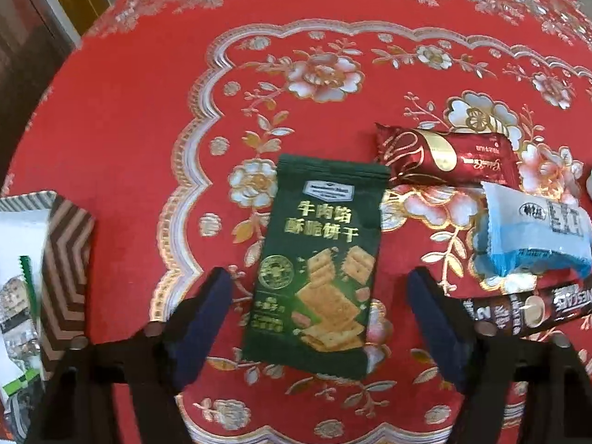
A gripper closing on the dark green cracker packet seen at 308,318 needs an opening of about 50 millimetres.
